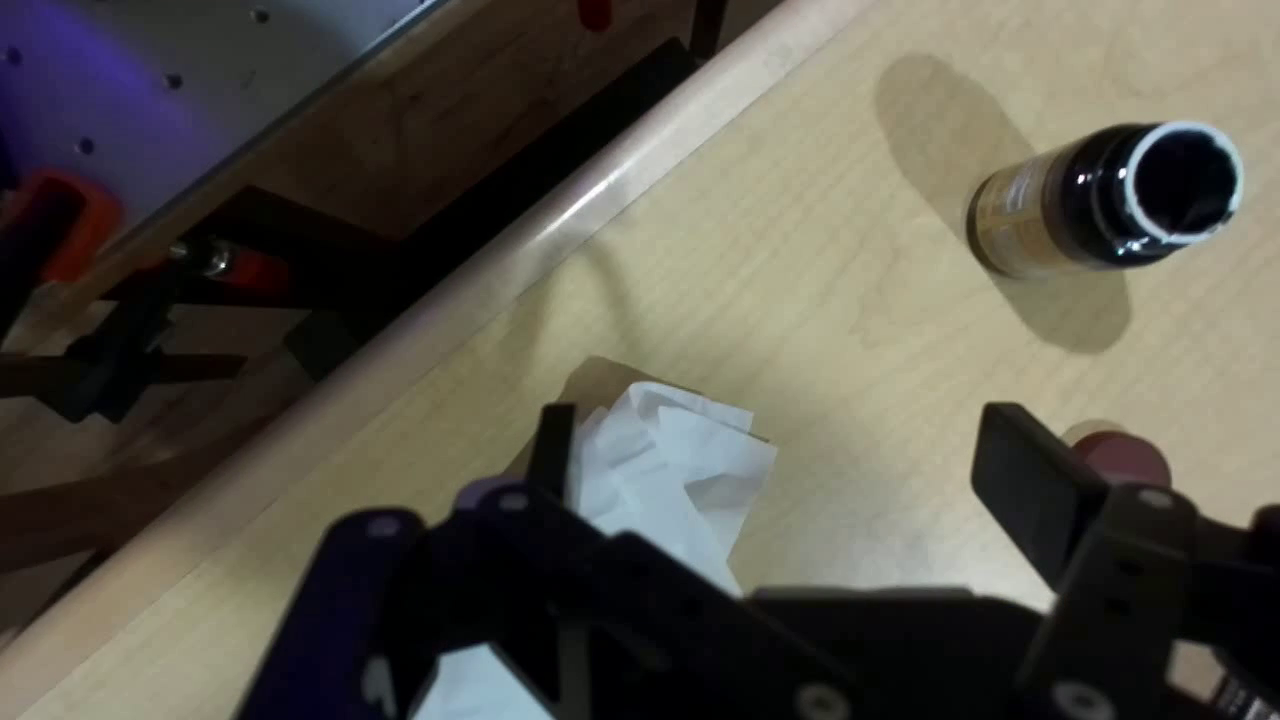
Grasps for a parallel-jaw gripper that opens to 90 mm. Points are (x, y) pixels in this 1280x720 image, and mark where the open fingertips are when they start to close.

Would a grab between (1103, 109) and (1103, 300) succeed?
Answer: Yes

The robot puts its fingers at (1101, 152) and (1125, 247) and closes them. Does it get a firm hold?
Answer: No

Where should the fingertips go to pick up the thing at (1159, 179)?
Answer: [[1087, 104], [1123, 302]]

